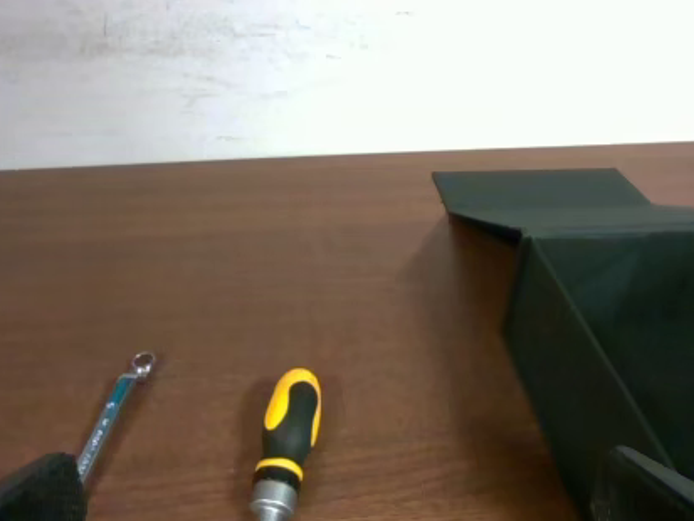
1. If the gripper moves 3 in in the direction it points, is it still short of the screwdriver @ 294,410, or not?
yes
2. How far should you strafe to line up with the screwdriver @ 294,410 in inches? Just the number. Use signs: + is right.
-1.0
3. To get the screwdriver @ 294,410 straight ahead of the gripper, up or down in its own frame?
down
